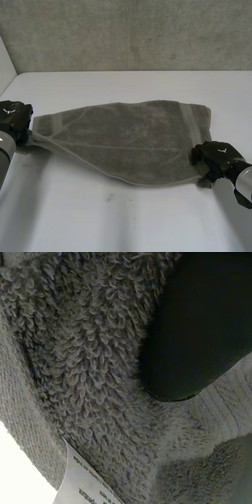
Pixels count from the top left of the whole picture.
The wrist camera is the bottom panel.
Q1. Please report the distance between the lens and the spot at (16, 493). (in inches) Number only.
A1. 16.8

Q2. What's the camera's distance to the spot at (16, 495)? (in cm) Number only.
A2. 42.6

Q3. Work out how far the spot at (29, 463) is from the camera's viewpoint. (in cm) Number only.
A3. 46.6

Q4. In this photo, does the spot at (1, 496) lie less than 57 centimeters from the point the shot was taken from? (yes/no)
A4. Yes.

